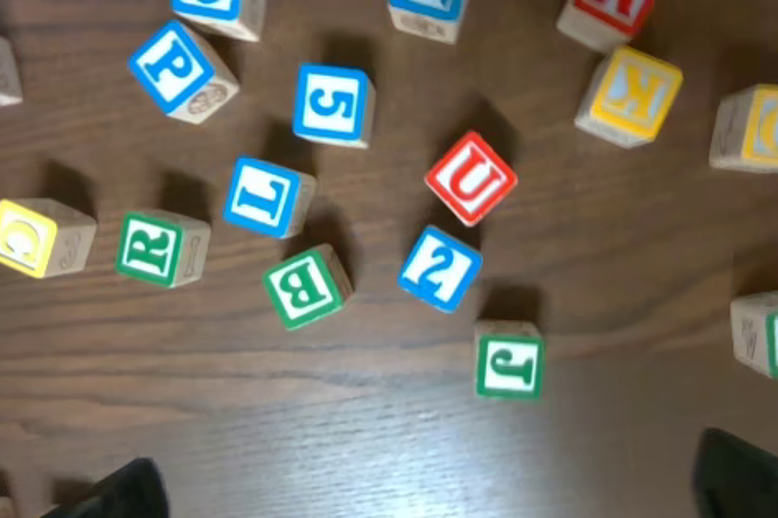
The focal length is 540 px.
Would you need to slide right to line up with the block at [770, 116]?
Yes.
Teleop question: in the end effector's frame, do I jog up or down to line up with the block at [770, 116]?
Up.
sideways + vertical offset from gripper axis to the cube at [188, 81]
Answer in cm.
9.9 centimetres to the left, then 5.9 centimetres up.
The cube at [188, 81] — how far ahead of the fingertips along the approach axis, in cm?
17.9 centimetres.
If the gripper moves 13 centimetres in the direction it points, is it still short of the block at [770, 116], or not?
Yes.
